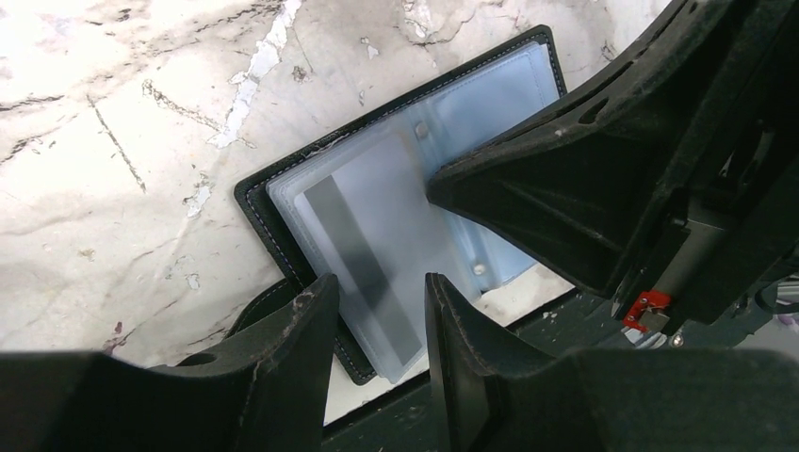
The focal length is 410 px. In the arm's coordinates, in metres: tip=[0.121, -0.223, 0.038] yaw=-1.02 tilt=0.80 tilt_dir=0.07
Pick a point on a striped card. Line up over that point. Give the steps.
Striped card: at (358, 246)
Going straight down, the gripper lands at: (369, 273)
Gap right in the image ≈ -0.004 m
Gap up in the image ≈ 0.011 m
Image right, in the arm's axes = (cos(yaw), sin(yaw)) = (cos(-1.02), sin(-1.02)) = (0.523, -0.852)
Image up, in the arm's axes = (-sin(yaw), cos(yaw)) = (0.852, 0.523)
Move = gap right * image right + gap up * image up = -0.004 * (0.523, -0.852) + 0.011 * (0.852, 0.523) = (0.007, 0.009) m
Target = tip + move = (0.121, -0.223) + (0.007, 0.009) = (0.128, -0.214) m
Distance to move = sqrt(0.007^2 + 0.009^2) = 0.011 m
Already lined up (within 0.02 m)? 0.011 < 0.02, so yes
